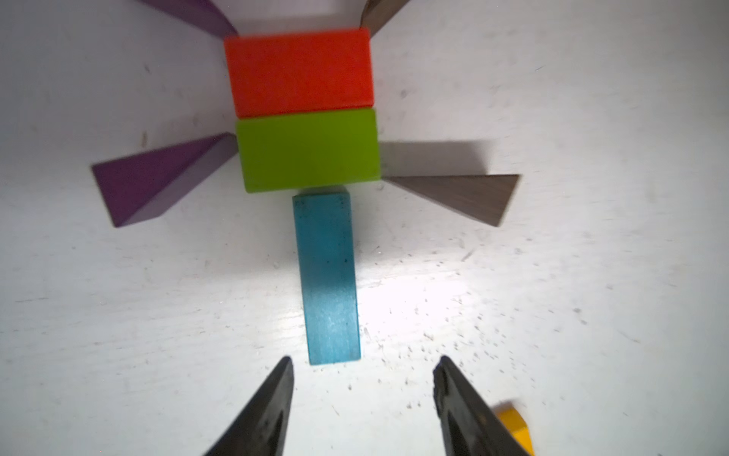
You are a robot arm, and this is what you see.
Operator: in gripper frame, up/down to the green brick located at column 312, row 149? Tell me briefly.
Robot: You need 6.4 centimetres up.
Operator: What distance lies between the blue bar located at column 322, row 212 and the tips of the gripper? Tell me briefly.
Robot: That's about 7.0 centimetres.
Operator: how far left or right do the fingers have to go to be in line with the green brick located at column 312, row 149
Tell me briefly.
Robot: About 2.2 centimetres to the left.
Operator: Project the fingertip-to-green brick located at column 312, row 149 vector onto the approach axis: how long is it? Tell me briefly.
Robot: 5.1 centimetres forward.
